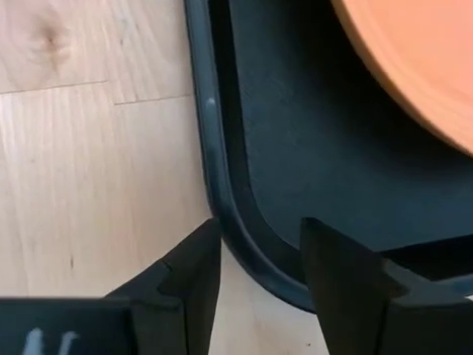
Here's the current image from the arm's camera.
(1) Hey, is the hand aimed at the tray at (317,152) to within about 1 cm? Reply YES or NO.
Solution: NO
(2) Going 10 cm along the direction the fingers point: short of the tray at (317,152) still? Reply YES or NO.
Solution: NO
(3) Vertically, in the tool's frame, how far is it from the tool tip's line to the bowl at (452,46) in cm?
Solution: 5.9 cm up
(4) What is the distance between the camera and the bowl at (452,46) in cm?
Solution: 16.8 cm
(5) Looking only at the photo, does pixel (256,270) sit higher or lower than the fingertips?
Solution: lower
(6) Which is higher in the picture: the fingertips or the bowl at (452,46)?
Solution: the bowl at (452,46)
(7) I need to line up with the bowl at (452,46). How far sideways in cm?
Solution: 10.4 cm right
